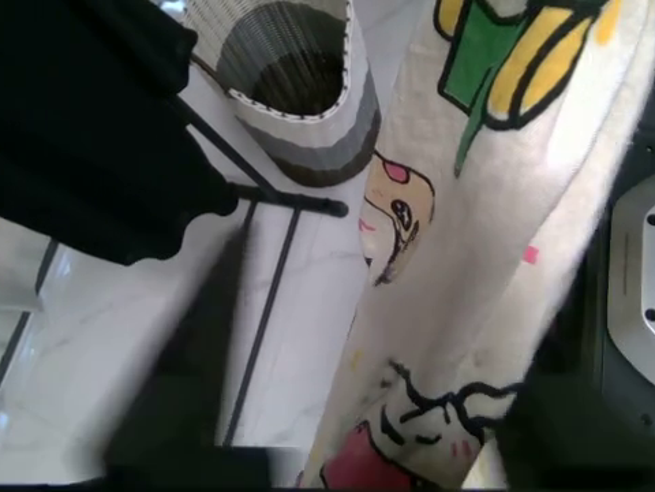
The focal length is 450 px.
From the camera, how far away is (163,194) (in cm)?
81.2

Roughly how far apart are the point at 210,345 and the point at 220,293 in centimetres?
14.5

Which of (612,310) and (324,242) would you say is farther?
(324,242)

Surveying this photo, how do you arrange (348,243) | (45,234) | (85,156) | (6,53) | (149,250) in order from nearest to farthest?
(6,53) → (85,156) → (45,234) → (149,250) → (348,243)

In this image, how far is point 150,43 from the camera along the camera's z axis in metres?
0.54

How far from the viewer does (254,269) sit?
4.032ft

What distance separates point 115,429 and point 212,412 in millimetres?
318

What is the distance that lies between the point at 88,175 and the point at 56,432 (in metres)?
0.98

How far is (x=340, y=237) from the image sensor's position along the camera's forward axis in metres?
1.18

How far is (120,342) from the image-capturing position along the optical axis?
129.6cm

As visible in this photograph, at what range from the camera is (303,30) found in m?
1.11

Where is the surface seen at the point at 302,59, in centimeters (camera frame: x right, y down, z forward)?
(-6.9, -50.9, 120.8)

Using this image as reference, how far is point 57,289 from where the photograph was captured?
1435mm

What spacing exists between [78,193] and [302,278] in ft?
2.01

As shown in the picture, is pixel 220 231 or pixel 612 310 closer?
pixel 612 310

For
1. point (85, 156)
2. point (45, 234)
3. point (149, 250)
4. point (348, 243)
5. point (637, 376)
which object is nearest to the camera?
point (637, 376)

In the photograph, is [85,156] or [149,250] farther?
[149,250]

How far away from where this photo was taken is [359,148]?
3.486ft

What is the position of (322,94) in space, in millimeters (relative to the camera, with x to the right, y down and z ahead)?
(-14, -438, 1289)

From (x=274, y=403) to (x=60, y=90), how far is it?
83.8 centimetres

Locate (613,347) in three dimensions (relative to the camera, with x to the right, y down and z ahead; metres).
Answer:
(0.183, 0.065, 0.289)

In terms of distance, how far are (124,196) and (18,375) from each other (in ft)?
3.36

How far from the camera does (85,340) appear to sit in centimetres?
133.7
